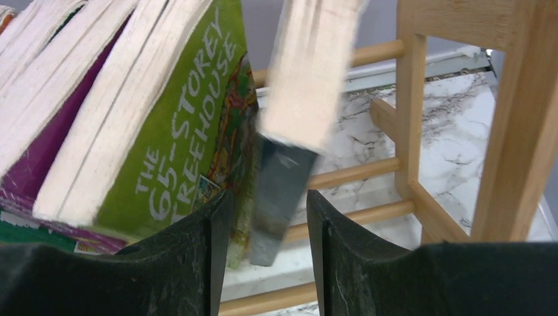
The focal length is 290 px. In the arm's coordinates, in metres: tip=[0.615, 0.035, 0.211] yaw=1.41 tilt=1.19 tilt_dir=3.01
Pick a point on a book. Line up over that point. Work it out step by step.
Book: at (54, 80)
Where the gripper would land: (268, 195)
Offset right in the picture: about -0.078 m
Offset up in the picture: about 0.035 m
Picture right, in the arm's axes = (cos(yaw), sin(yaw)) = (cos(1.41), sin(1.41)) = (0.160, 0.987)
Picture up, in the arm's axes = (-sin(yaw), cos(yaw)) = (-0.987, 0.160)
Move = offset right * picture right + offset up * picture up = -0.078 * (0.160, 0.987) + 0.035 * (-0.987, 0.160) = (-0.047, -0.071) m
Goal = tip + move = (0.615, 0.035) + (-0.047, -0.071) = (0.568, -0.036) m
Distance to move = sqrt((-0.047)^2 + (-0.071)^2) = 0.085 m
Lined up before the move (within 0.02 m)? 0.085 >= 0.02, so no
